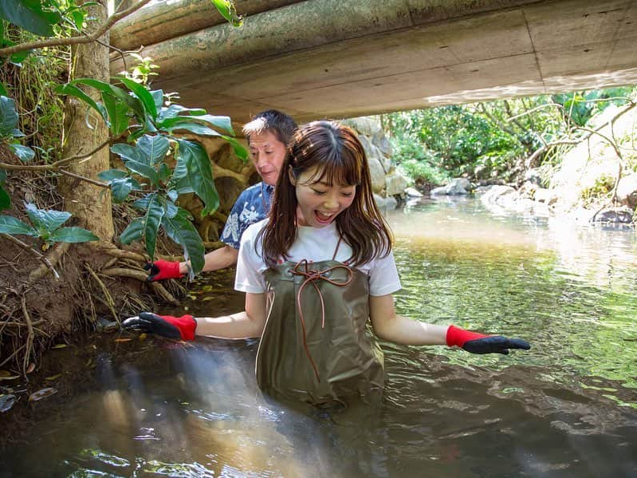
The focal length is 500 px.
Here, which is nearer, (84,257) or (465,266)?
(84,257)

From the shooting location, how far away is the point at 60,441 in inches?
74.9

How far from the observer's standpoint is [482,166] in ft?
68.4

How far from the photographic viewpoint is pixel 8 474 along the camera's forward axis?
1684mm

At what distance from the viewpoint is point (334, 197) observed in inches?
66.2

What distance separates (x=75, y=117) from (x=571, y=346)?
3.44 meters

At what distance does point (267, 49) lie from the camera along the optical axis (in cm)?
298

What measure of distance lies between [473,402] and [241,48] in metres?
2.37

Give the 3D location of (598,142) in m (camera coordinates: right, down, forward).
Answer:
(5.51, -1.90, 9.92)

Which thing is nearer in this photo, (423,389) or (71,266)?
(423,389)

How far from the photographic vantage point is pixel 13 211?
3.06 m

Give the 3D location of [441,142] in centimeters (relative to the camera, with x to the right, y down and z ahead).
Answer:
(547, -430, 2232)

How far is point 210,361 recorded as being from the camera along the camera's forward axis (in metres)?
2.83

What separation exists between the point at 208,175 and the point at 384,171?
40.2ft

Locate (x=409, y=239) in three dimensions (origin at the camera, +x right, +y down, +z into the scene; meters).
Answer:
(1.33, 0.00, 7.31)

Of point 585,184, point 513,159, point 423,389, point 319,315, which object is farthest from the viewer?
point 513,159

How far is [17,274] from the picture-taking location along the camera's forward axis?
2813mm

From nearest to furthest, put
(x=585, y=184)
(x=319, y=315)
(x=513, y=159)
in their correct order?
(x=319, y=315) → (x=585, y=184) → (x=513, y=159)

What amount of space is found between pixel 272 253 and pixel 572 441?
1389 millimetres

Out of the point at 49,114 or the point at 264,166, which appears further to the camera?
the point at 49,114

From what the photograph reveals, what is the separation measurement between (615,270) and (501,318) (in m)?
2.16

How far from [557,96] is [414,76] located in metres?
14.8

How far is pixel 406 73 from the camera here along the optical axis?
3535mm
